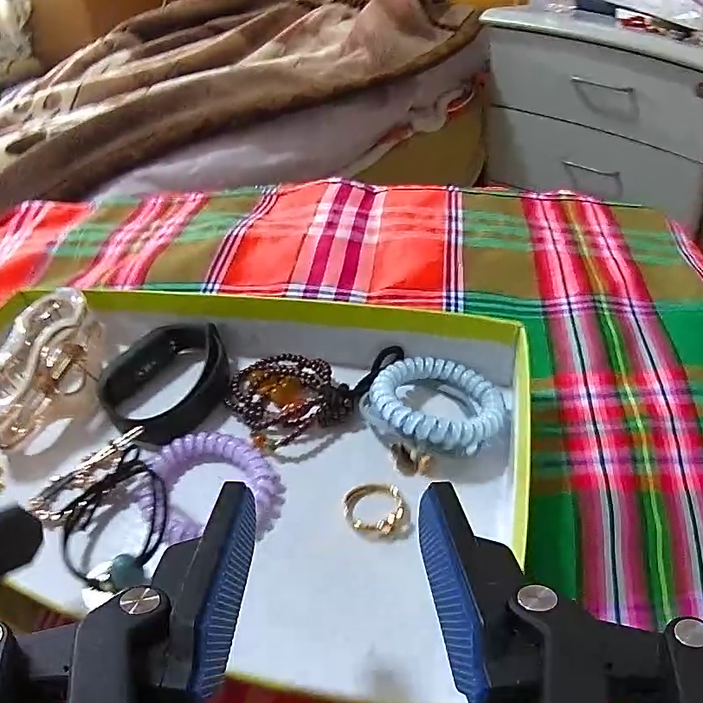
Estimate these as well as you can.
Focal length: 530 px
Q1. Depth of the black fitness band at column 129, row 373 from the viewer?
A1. ~237 millimetres.

